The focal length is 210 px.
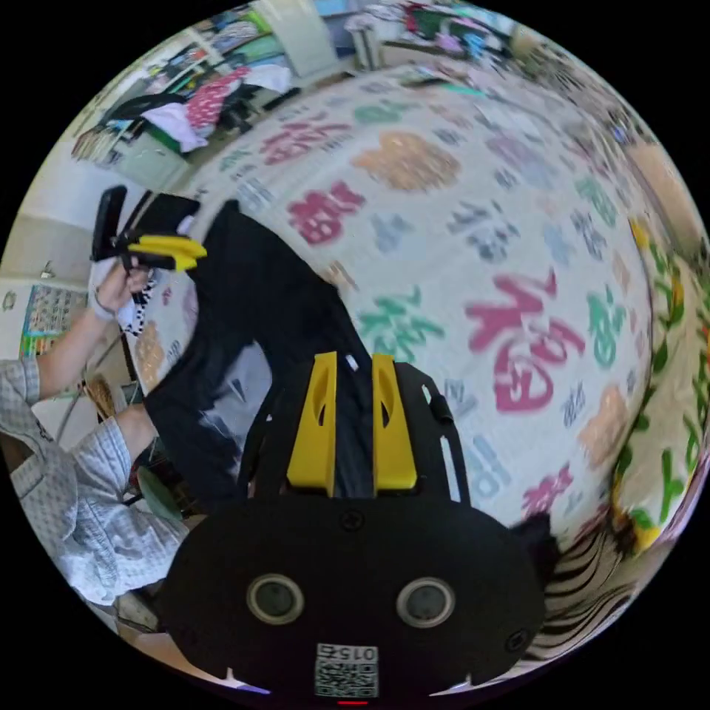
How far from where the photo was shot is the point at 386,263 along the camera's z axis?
269mm

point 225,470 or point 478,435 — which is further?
point 225,470

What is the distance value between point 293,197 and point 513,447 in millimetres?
543

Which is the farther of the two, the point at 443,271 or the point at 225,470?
the point at 225,470

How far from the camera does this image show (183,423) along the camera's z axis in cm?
36.1

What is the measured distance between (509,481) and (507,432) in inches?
3.75

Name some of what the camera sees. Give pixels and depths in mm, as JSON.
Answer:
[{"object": "t-shirt", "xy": [259, 296], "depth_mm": 301}]

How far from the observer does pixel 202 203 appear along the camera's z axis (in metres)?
0.341

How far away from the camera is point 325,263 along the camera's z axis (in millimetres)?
287

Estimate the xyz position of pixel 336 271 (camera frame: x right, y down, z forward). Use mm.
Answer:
(-24, -127, 284)

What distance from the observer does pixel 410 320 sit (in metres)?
0.263

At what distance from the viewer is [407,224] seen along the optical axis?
26.2 cm

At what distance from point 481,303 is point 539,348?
0.114 metres

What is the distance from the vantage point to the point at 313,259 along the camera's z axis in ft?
0.956

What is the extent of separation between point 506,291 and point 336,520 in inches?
12.73

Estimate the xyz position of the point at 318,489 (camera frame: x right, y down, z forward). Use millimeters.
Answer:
(-11, 41, 58)

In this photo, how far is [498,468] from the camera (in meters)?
0.244

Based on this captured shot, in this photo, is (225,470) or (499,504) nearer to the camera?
(499,504)
